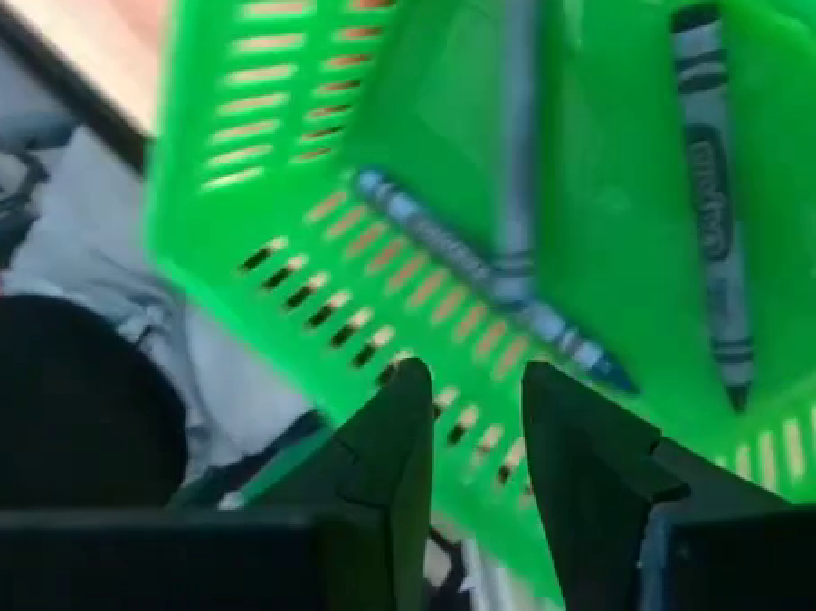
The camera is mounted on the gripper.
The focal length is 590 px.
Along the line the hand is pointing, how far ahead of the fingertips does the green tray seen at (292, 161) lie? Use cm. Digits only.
5.2
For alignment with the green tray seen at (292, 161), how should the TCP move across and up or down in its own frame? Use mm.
45 to the left and 33 up
